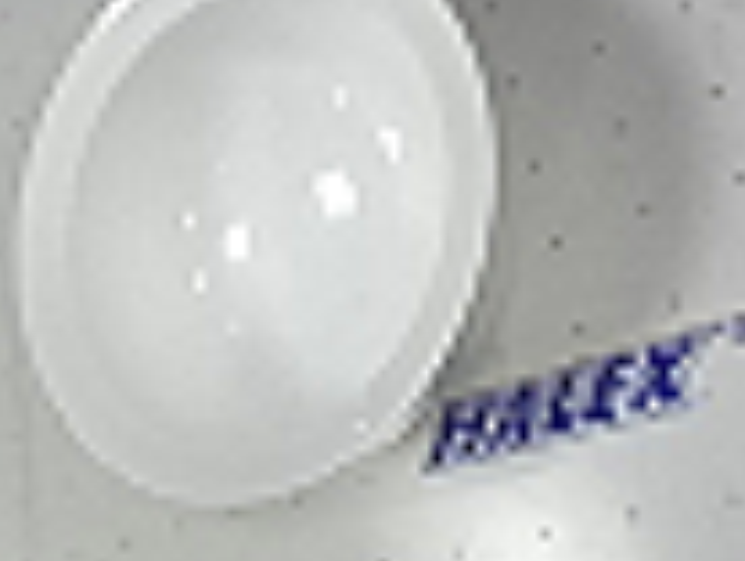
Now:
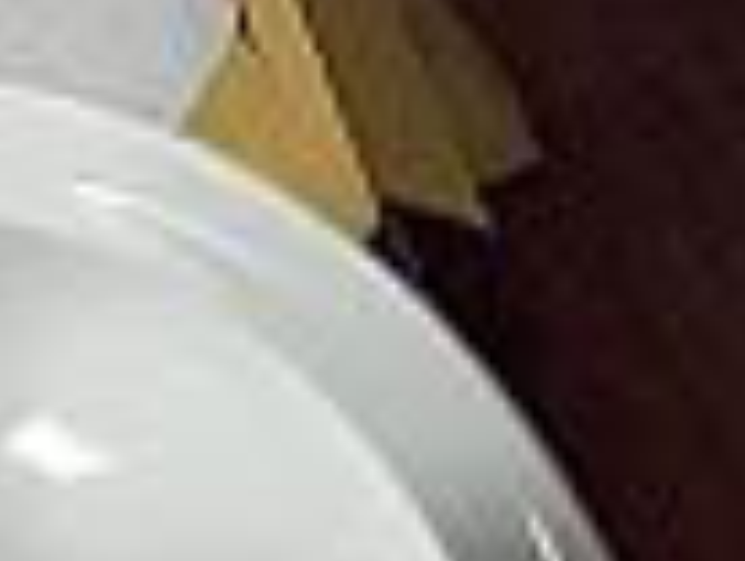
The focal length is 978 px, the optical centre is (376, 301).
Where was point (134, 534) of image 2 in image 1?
out of view
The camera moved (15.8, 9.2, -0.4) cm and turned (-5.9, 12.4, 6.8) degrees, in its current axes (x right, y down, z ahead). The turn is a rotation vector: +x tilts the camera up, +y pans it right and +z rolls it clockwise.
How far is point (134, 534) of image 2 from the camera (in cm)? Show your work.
Match in image 1: out of view, so can't triangulate
Estimated depth ≈ 18.5 cm
